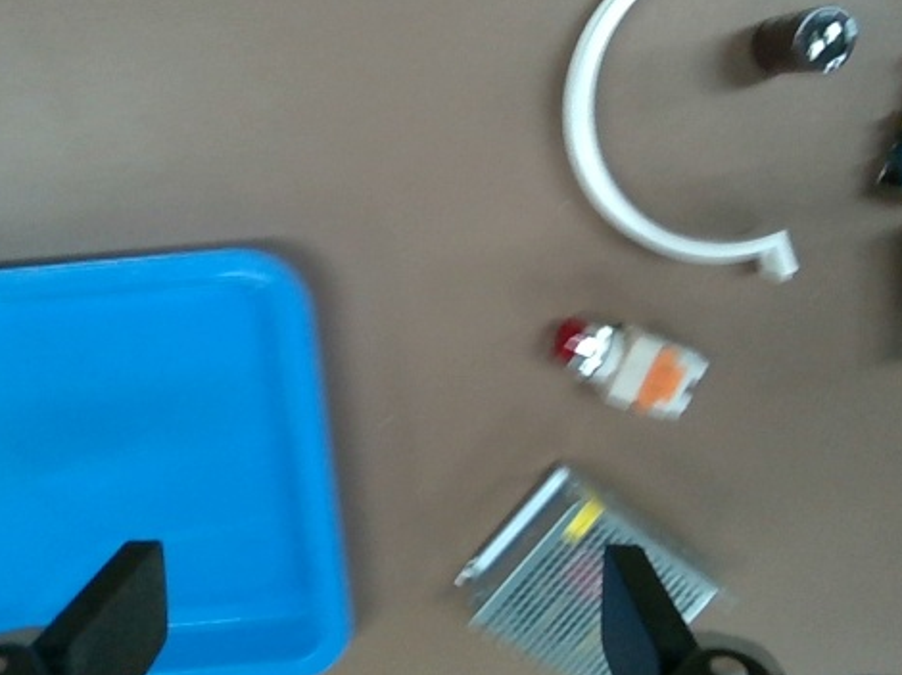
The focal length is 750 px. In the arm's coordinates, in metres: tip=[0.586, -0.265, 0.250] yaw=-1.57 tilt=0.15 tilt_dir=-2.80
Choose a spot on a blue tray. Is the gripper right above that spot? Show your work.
Blue tray: at (16, 420)
Spot straight below the gripper: (387, 308)
Offset right in the image ~ -0.213 m
Offset up in the image ~ -0.061 m
Image right, in the arm's axes = (cos(yaw), sin(yaw)) = (cos(-1.57), sin(-1.57)) = (0.001, -1.000)
Image up, in the arm's axes = (-sin(yaw), cos(yaw)) = (1.000, 0.001)
Move = offset right * image right + offset up * image up = -0.213 * (0.001, -1.000) + (-0.061) * (1.000, 0.001) = (-0.061, 0.213) m
Target = tip + move = (0.586, -0.265) + (-0.061, 0.213) = (0.525, -0.052) m
Distance to move = sqrt((-0.061)**2 + 0.213**2) = 0.222 m
Lined up (within 0.02 m)? 0.222 >= 0.02, so no
